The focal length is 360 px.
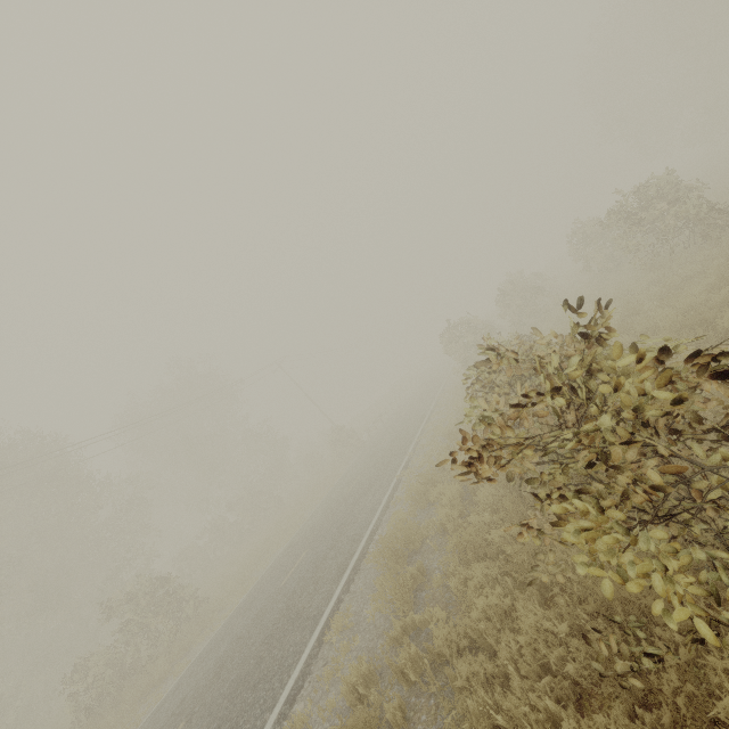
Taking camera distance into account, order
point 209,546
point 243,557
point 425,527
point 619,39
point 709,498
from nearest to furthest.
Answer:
1. point 709,498
2. point 425,527
3. point 243,557
4. point 209,546
5. point 619,39

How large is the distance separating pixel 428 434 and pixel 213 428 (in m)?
30.7

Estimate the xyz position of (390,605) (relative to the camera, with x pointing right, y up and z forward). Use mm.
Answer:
(456, -4291, 6492)

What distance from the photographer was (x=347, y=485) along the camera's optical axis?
1881 centimetres

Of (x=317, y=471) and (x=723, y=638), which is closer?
(x=723, y=638)

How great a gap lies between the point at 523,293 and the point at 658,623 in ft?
72.6

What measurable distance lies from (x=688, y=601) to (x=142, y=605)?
62.5ft

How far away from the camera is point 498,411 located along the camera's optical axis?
360 cm

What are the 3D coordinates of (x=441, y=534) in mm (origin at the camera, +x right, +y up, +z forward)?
(1724, -3818, 8172)

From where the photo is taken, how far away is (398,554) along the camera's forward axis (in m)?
8.13

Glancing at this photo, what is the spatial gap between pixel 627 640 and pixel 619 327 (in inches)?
361

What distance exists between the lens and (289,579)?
11.9 metres

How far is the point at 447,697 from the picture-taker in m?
4.58

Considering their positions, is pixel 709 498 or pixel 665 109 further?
pixel 665 109

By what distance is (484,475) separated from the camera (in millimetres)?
3080

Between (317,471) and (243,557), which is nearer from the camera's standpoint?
(243,557)

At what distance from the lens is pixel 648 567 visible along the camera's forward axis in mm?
2352

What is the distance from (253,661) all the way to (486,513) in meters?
6.56

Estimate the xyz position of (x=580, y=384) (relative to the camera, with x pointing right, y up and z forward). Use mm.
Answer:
(2041, -189, 3447)

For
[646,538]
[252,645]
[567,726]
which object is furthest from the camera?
[252,645]

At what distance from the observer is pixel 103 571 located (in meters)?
24.7

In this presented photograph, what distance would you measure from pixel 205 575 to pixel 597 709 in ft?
93.2

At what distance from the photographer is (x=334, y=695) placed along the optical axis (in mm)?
5949
